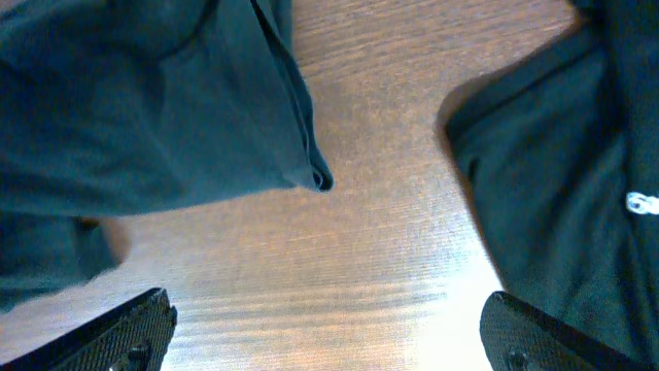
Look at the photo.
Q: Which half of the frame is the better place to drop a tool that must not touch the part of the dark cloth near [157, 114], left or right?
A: Right.
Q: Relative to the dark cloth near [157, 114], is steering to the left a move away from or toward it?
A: Toward.
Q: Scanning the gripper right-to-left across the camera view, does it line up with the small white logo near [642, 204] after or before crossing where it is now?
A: Before.
